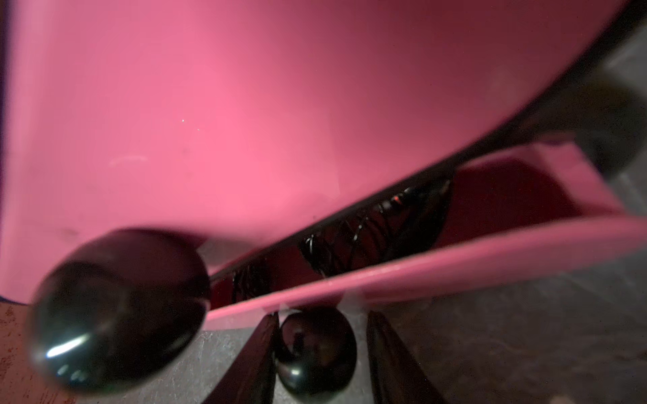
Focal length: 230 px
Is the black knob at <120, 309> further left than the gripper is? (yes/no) yes
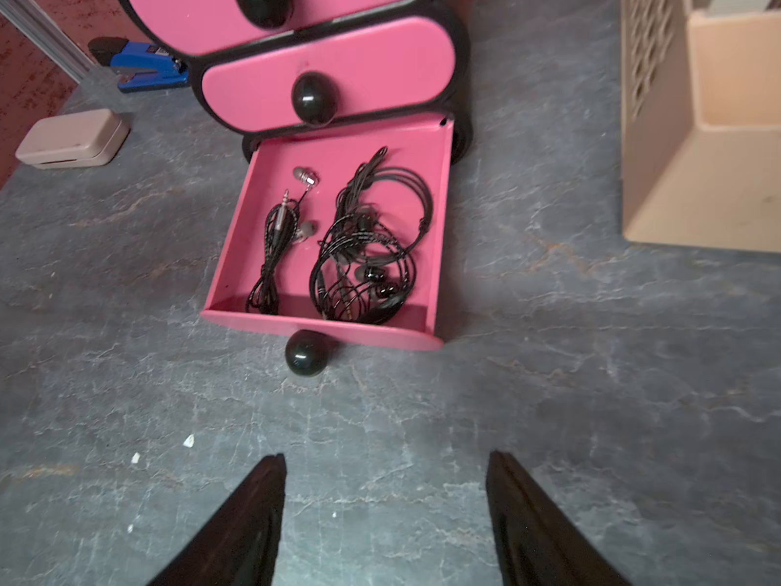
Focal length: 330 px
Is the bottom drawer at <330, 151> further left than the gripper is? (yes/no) yes
